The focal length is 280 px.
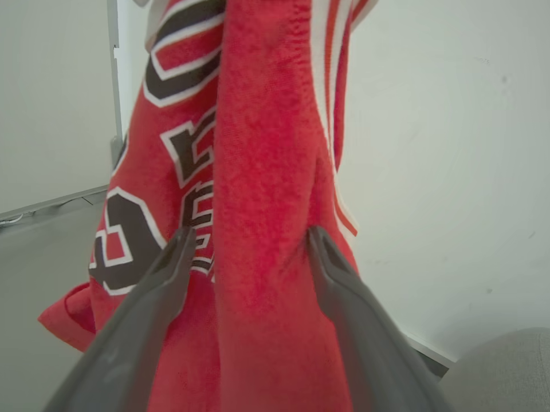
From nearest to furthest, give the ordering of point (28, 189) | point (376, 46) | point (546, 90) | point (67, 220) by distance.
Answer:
point (546, 90), point (376, 46), point (28, 189), point (67, 220)

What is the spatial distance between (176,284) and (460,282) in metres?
0.60

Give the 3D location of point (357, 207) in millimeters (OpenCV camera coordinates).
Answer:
(175, 4, 603)

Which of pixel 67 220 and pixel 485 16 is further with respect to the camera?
pixel 67 220

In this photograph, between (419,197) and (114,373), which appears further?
(419,197)

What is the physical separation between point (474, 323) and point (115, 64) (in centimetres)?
108.2

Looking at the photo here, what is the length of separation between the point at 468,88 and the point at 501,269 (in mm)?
313

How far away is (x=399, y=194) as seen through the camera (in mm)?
550

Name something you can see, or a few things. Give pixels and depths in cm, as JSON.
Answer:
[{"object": "jersey", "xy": [260, 142], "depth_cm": 10.4}]

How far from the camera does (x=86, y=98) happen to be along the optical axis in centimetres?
75.2

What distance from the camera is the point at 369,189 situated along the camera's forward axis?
579 mm

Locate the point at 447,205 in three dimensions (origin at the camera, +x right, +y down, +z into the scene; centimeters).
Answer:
(31.1, -0.1, 51.1)

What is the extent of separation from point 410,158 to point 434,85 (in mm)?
121

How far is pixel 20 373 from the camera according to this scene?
455 mm

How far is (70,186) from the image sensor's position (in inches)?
31.79

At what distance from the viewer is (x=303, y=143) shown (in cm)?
10.8

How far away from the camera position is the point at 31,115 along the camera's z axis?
0.66 meters

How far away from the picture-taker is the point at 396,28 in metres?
0.48
